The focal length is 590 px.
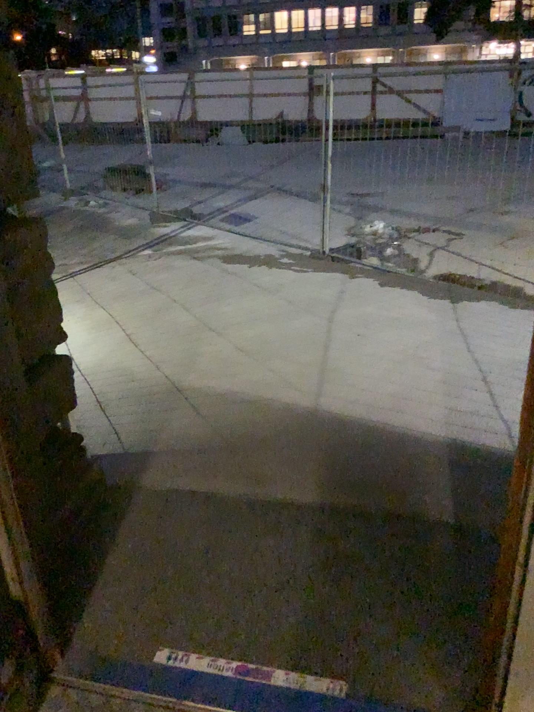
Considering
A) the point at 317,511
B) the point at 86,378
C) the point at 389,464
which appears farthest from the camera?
the point at 86,378

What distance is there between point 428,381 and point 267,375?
0.93m

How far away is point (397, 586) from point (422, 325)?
2.69 m

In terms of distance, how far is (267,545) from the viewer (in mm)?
2068

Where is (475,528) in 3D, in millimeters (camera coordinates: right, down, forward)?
(750, 644, 2109)

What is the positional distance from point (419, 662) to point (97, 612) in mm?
955

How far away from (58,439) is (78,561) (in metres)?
0.45

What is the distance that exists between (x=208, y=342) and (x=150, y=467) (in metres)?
1.65

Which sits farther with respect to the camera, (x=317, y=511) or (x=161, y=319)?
(x=161, y=319)

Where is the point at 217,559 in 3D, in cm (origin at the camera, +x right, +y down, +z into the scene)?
(-17, 72, 201)

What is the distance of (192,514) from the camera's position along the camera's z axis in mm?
2240

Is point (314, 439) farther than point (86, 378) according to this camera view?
No

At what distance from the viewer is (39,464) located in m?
1.94

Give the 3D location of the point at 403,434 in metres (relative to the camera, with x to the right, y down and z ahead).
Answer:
(0.65, 0.41, 2.79)

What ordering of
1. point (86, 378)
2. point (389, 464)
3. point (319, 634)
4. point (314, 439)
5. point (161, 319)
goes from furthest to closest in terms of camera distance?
point (161, 319) > point (86, 378) > point (314, 439) > point (389, 464) > point (319, 634)

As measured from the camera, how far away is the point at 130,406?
3193 mm

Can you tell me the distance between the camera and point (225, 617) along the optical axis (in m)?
1.77

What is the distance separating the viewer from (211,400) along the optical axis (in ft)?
10.6

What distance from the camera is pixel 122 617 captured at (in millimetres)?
1781

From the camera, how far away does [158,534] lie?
7.02ft

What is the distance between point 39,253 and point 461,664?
1763mm

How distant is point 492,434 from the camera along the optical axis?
2775 millimetres
